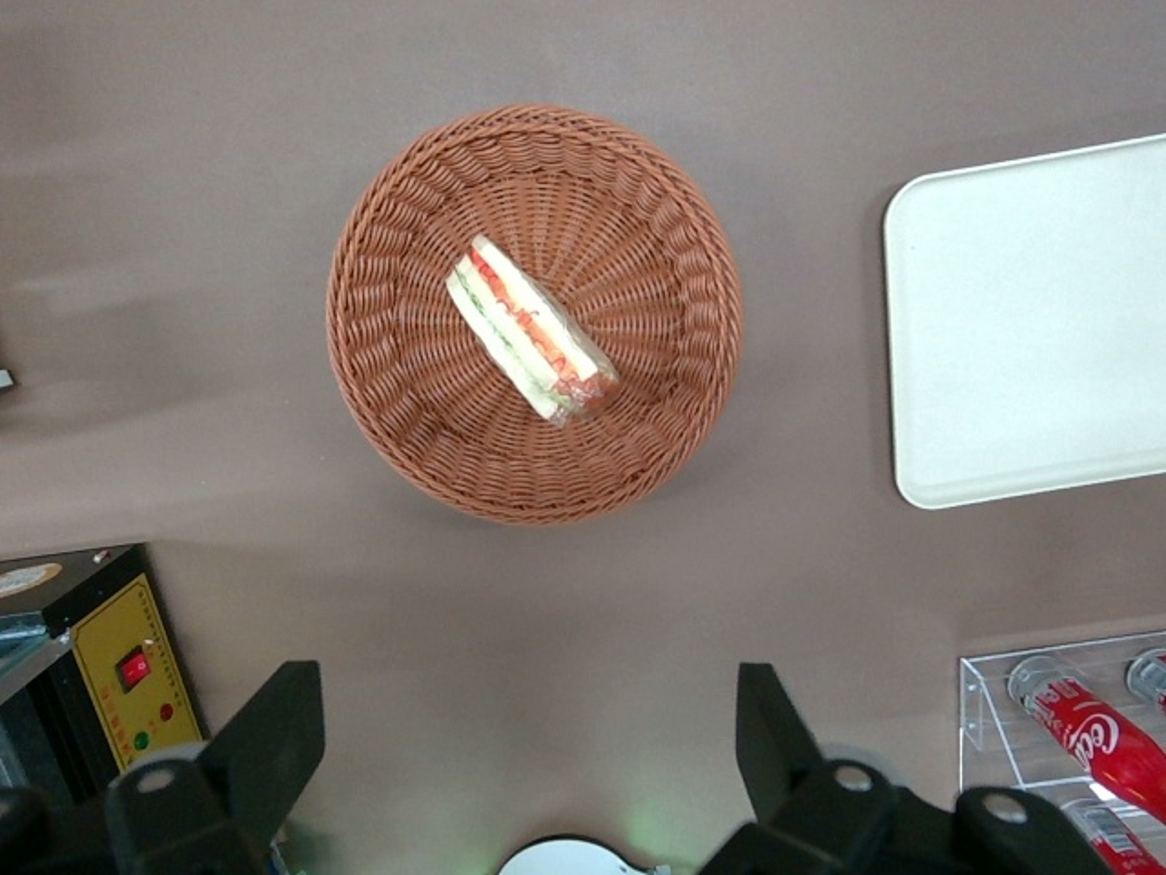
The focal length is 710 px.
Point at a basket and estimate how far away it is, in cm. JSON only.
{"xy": [589, 208], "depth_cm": 51.0}
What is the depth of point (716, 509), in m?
0.594
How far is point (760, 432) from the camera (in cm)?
57.5
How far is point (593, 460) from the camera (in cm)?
55.8
